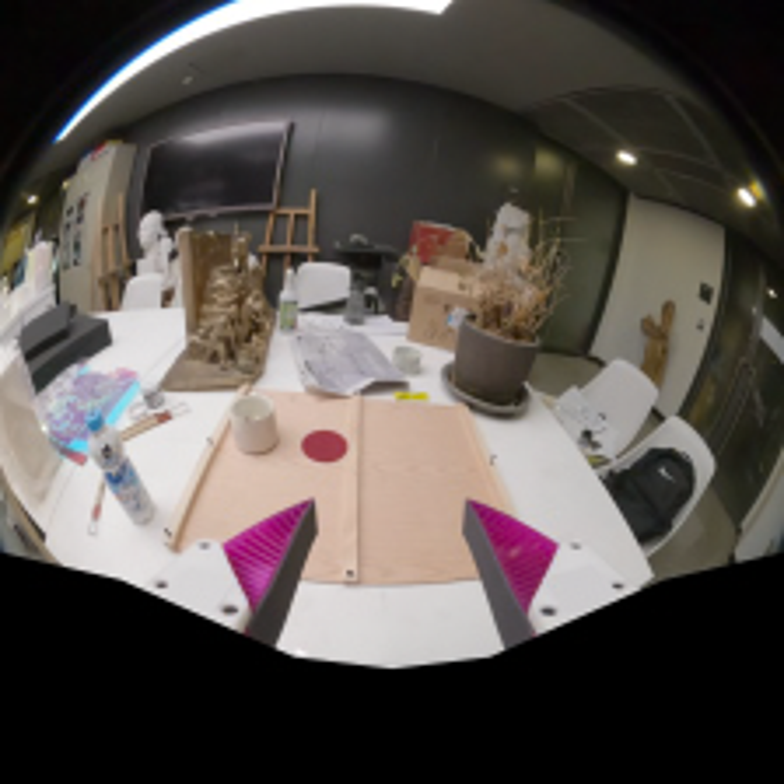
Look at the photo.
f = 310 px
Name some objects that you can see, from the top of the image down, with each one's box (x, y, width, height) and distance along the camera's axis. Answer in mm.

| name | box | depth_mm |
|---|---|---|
| wooden easel | [259, 189, 59, 84] | 2255 |
| potted dried plant | [452, 217, 115, 189] | 730 |
| brown sculpture | [161, 228, 115, 164] | 678 |
| white chair | [298, 262, 52, 46] | 1873 |
| cardboard box | [406, 266, 74, 84] | 1015 |
| newspaper | [290, 329, 116, 67] | 879 |
| white chair | [581, 360, 77, 95] | 1267 |
| beige cup | [231, 392, 49, 63] | 579 |
| wooden board | [172, 392, 339, 192] | 478 |

